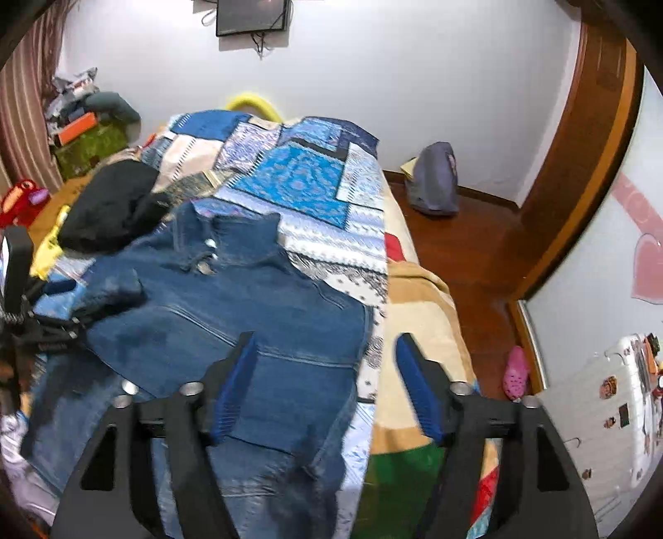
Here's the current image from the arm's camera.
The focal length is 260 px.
[request] So how far away from us is the point at <171, 99> in this picture? Tell me briefly.
[reply] Roughly 113.8 centimetres.
[request] How far are the point at <185, 234> and the point at <248, 159> from each other? Tell me briefly.
[reply] roughly 35.6 centimetres
[request] Please determine whether the point at <185, 234> is closer to the camera than the point at <248, 159>.
[reply] yes
[request] Give the depth of the point at <451, 340> relative to the camera. Tell me briefly.
[reply] Looks like 34.4 centimetres.
[request] Distance from camera to the point at <439, 166>: does it exceed 70 centimetres?
[reply] yes
[request] For the point at <487, 93> and the point at <224, 297>, which is farther from the camera? Answer in a sentence.
[reply] I'd go with the point at <487, 93>.
